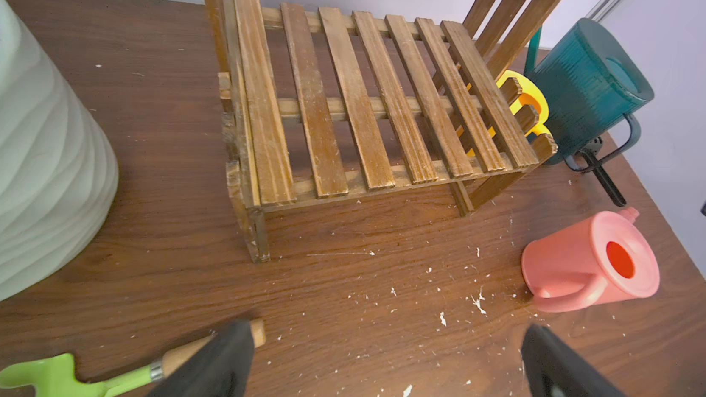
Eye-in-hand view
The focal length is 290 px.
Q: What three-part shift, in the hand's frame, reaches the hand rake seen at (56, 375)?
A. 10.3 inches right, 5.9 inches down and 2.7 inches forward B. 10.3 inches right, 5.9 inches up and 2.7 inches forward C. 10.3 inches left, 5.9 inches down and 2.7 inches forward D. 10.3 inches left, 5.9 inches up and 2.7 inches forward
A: C
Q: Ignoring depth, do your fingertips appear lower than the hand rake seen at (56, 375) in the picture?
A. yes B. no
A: B
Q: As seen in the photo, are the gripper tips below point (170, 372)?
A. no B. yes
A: A
